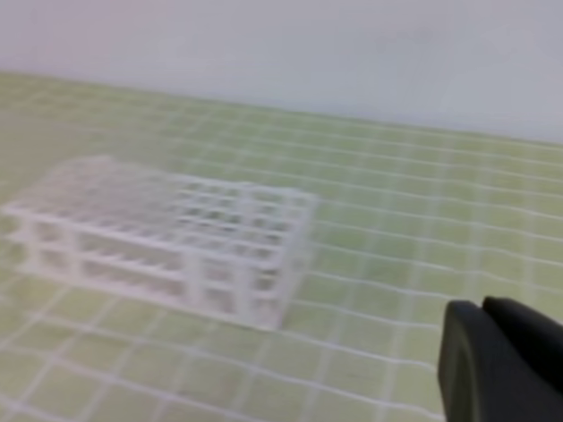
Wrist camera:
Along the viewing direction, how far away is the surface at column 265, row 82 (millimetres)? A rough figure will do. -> 789
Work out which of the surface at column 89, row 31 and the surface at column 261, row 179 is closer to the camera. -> surface at column 261, row 179
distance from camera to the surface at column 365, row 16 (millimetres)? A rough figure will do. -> 693
